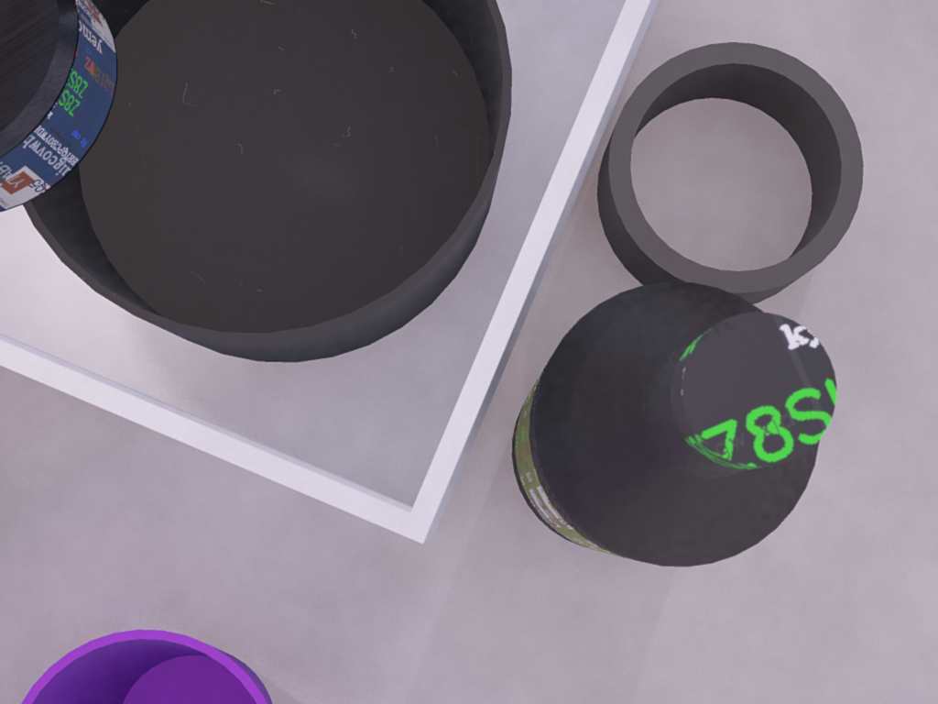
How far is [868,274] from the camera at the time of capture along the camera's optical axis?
612mm

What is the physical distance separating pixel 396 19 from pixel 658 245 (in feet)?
0.464

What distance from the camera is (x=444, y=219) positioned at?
1.988ft

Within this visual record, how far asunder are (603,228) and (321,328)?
149 millimetres

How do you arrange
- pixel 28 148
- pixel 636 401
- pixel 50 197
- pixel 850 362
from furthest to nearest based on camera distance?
pixel 850 362 > pixel 50 197 > pixel 28 148 > pixel 636 401

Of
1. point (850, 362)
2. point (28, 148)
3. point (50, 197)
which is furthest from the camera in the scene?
point (850, 362)

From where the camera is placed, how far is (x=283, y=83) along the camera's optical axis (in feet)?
2.005

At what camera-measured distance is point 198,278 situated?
0.603 m

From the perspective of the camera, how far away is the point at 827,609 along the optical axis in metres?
0.599

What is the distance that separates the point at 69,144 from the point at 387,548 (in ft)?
0.668

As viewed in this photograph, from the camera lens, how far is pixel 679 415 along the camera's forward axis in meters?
0.314

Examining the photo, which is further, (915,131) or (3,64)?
(915,131)

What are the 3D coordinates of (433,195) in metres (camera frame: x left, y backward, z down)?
(0.014, -0.607, -0.060)

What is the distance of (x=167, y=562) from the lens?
1.965 feet

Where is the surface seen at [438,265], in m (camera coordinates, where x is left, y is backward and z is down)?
(0.010, -0.515, -0.028)

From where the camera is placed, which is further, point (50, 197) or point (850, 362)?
point (850, 362)

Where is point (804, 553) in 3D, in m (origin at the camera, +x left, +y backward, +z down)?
(-0.128, -0.601, 0.077)

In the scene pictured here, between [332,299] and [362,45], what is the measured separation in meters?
0.100

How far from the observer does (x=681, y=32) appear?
2.039 feet

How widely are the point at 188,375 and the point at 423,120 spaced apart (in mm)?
133

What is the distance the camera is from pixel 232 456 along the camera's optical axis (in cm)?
38.4

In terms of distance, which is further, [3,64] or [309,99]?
[309,99]

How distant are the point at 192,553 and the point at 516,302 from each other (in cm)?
25.7
